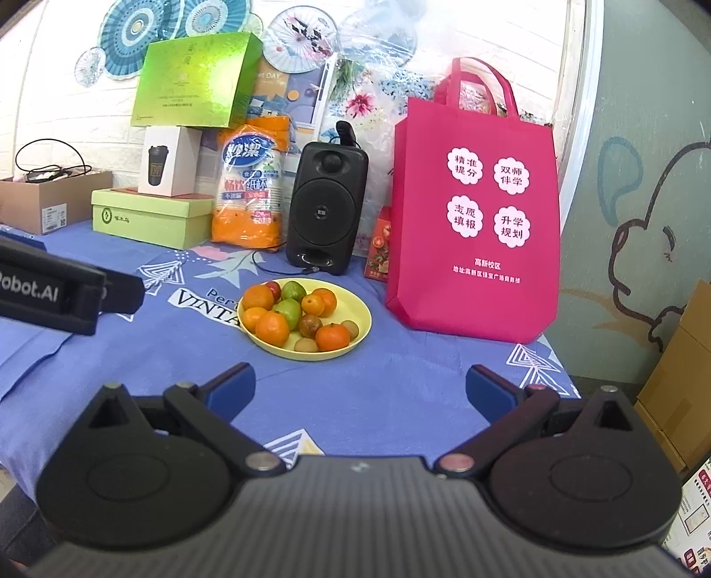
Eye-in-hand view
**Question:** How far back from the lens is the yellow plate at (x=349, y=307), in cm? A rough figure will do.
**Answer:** 50 cm or so.

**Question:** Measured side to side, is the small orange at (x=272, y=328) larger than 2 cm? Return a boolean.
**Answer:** True

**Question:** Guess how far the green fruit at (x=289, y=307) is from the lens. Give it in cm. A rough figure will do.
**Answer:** About 42 cm from the camera.

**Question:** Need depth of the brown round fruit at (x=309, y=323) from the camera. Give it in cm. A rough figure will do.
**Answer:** The brown round fruit at (x=309, y=323) sits about 41 cm away.

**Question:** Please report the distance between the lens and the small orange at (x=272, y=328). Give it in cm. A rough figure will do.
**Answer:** Approximately 37 cm.

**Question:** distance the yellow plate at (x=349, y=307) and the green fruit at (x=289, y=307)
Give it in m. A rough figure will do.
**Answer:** Close to 0.11 m.

